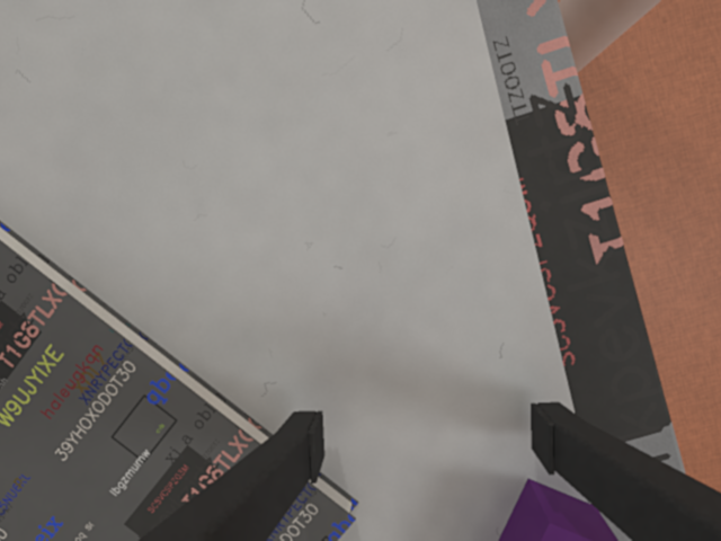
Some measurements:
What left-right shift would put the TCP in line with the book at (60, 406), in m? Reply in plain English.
The lateral move that lines the hand up with the book at (60, 406) is 0.127 meters left.
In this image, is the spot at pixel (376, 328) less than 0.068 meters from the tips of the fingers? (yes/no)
Yes
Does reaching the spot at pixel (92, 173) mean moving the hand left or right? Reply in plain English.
Relative to the end effector, the spot at pixel (92, 173) falls on the left.
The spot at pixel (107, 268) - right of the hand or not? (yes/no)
No
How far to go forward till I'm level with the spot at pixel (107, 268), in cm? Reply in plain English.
Only counting the approach direction, the spot at pixel (107, 268) is forward of the fingertip plane by 1.0 centimeters.
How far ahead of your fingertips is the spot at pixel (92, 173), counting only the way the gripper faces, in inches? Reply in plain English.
To be level with the spot at pixel (92, 173), the gripper must still advance 0.3 inches.
